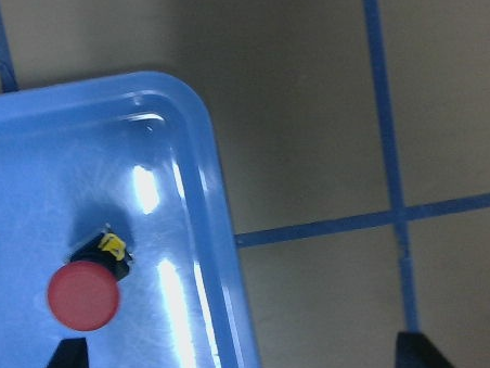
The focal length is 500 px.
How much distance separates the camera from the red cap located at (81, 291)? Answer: Around 0.269 meters
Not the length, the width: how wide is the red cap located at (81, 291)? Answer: Around 0.038 meters
